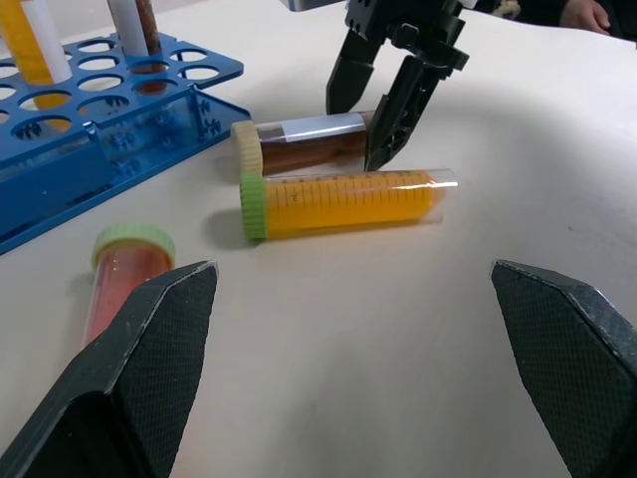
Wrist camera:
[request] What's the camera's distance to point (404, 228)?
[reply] 217 mm
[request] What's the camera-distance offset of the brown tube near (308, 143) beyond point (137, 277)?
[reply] 84 mm
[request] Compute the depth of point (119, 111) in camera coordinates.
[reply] 223 mm
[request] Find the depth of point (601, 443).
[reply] 62 mm
